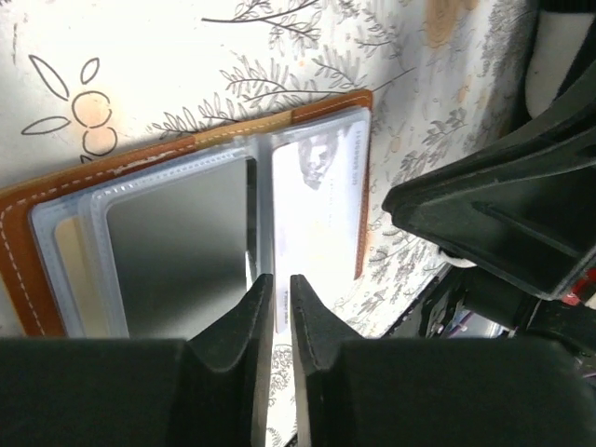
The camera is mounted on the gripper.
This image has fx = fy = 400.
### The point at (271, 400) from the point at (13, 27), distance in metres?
0.200

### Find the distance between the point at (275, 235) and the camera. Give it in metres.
0.157

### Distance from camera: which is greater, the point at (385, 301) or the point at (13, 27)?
point at (385, 301)

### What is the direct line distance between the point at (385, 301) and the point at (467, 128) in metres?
0.147

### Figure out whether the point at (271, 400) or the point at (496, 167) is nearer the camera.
point at (496, 167)

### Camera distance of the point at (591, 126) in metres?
0.178

